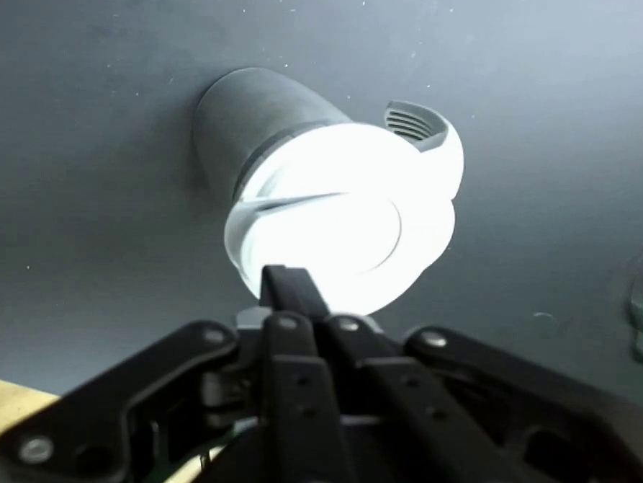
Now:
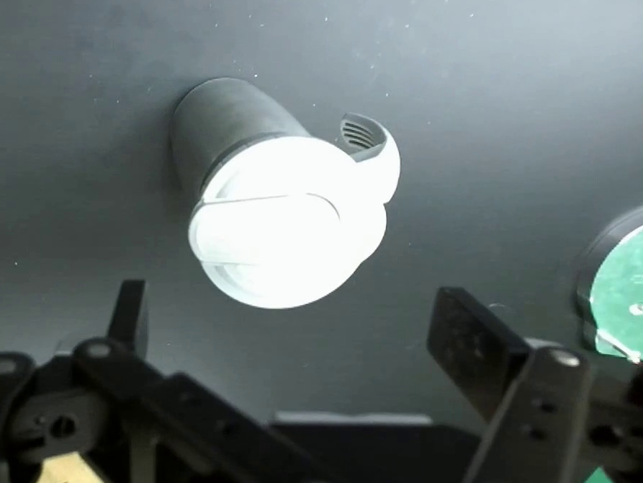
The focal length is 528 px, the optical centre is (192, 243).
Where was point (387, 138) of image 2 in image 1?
[448, 127]
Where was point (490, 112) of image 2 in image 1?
[540, 105]
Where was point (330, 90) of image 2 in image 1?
[366, 81]
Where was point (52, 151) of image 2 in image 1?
[66, 148]
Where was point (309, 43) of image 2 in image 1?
[344, 30]
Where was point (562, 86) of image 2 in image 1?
[620, 77]
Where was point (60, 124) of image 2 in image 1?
[75, 118]
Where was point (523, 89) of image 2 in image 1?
[577, 79]
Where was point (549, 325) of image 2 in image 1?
[598, 335]
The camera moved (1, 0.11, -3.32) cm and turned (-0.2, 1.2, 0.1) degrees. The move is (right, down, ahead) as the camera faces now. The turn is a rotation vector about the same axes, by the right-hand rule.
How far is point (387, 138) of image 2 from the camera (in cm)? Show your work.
In image 1: (448, 127)
Lens distortion: small
With the camera's turn undone = (448, 127) rotated by (0.2, -1.2, -0.1) degrees = (434, 126)
Disparity in x = 434 - 387 = 47 px
Pixels from centre = 434 - 192 = 242 px
Depth = (focal length * move right - pixels from centre * move ahead) / disparity = (528 * 1 - 242 * (-3.32)) / 47 = (528 - (-803.44)) / 47 = 1331.44 / 47 = 28.3 cm
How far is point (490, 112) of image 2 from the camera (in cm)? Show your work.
In image 1: (540, 105)
Lens distortion: small
With the camera's turn undone = (540, 105) rotated by (0.2, -1.2, -0.1) degrees = (524, 104)
Disparity in x = 524 - 490 = 34 px
Pixels from centre = 524 - 192 = 332 px
Depth = (focal length * move right - pixels from centre * move ahead) / disparity = (528 * 1 - 332 * (-3.32)) / 34 = (528 - (-1102.24)) / 34 = 1630.24 / 34 = 47.9 cm
